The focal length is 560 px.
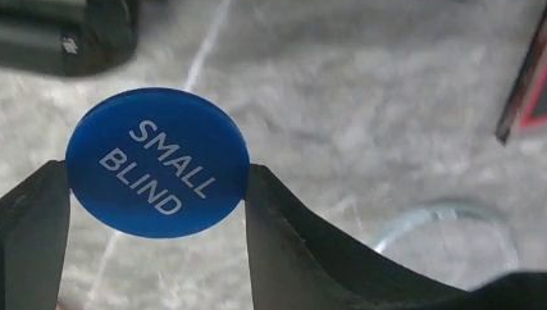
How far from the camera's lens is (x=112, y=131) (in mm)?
132

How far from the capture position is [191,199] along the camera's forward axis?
14.7cm

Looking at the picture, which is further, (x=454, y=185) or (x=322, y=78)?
(x=454, y=185)

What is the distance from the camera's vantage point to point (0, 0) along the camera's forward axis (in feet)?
0.603

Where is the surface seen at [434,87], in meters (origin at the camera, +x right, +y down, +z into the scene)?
(0.061, -0.027, 0.227)

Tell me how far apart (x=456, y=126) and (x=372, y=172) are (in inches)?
1.47

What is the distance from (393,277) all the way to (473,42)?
6.42 inches

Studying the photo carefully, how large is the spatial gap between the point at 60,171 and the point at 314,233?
0.216 feet

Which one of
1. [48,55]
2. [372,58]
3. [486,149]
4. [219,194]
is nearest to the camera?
[219,194]

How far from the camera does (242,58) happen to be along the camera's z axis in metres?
0.212

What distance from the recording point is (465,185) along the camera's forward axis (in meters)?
0.249

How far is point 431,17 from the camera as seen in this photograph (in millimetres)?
213

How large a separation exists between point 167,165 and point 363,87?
108mm

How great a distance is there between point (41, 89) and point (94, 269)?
0.090 m

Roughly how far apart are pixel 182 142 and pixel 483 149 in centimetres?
14.9

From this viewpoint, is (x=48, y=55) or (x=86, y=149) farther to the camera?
(x=48, y=55)

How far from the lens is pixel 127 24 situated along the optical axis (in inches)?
6.59

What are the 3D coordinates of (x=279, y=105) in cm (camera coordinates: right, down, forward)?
(0.2, -2.0, 22.3)

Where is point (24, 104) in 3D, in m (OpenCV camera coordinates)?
(-0.100, -0.020, 0.211)

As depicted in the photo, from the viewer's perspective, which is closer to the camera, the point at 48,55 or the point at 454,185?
the point at 48,55

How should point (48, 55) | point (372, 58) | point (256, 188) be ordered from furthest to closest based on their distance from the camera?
point (372, 58) > point (48, 55) > point (256, 188)

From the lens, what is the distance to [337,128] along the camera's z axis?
23.1cm

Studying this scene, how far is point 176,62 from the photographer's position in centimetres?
21.0
